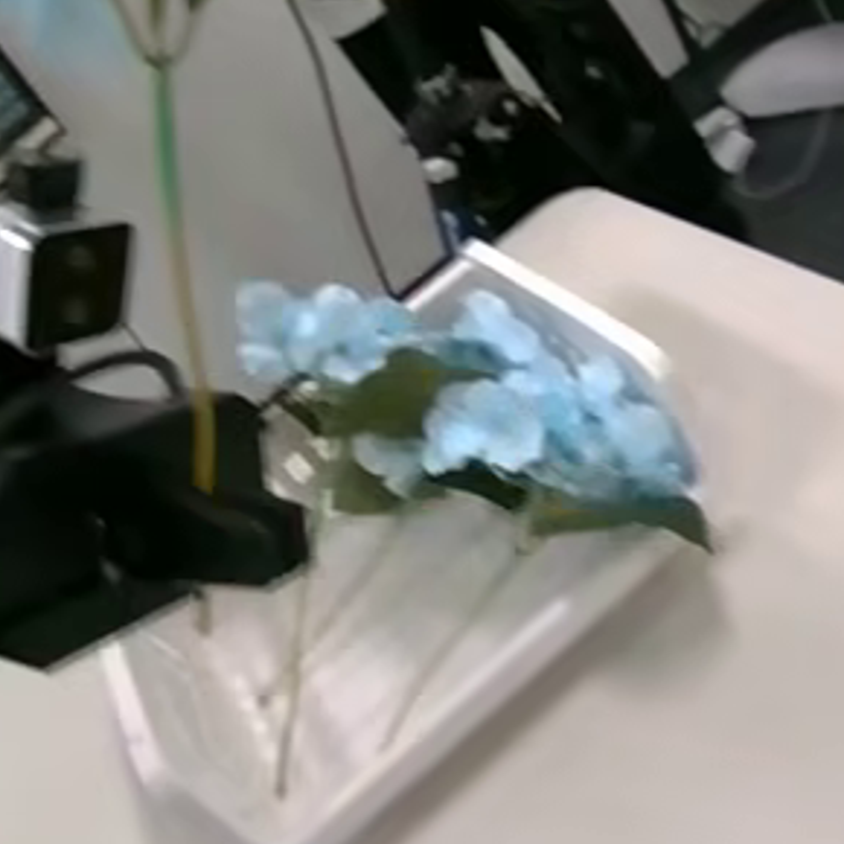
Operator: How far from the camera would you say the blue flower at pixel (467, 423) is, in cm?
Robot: 65.2
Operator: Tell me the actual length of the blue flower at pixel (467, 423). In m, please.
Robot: 0.070
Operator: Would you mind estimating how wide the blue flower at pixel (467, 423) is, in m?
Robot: 0.046
